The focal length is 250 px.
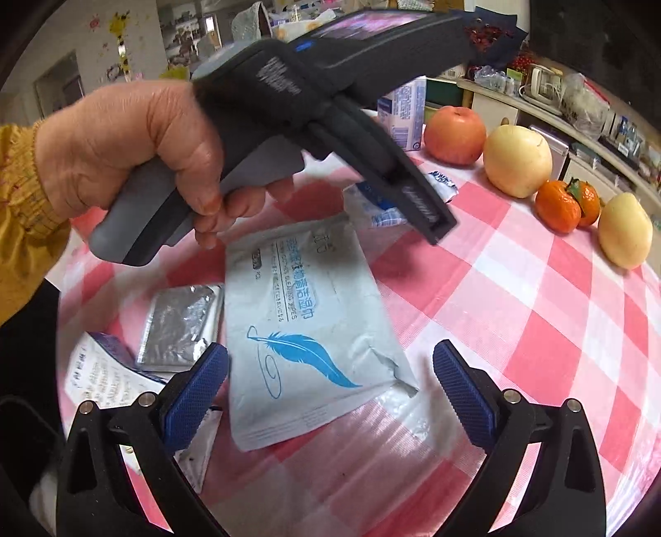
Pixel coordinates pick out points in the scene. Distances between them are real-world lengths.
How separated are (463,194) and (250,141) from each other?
0.680 feet

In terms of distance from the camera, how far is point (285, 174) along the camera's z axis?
0.12m

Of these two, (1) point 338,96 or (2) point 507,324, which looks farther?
(2) point 507,324

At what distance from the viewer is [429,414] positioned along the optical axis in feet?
0.35

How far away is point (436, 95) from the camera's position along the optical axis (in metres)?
1.08

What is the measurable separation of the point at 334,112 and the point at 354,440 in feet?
0.46

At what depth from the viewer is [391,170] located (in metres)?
0.10

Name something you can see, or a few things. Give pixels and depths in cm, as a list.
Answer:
- foil wrapper (182, 326): 13.7 cm
- grey wipes packet (306, 326): 14.1 cm

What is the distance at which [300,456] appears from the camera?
0.10m

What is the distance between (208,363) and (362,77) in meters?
0.13

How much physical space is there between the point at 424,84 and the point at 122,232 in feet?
1.00

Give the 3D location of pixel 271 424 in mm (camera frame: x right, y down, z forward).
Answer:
(-30, 75, 108)

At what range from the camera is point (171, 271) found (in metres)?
0.18

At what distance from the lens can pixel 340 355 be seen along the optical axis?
128 millimetres

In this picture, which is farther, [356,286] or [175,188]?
[356,286]

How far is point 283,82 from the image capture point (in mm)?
61

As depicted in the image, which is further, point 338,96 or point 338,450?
point 338,450

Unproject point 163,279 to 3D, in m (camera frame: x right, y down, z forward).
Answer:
(-0.141, 0.004, 0.179)
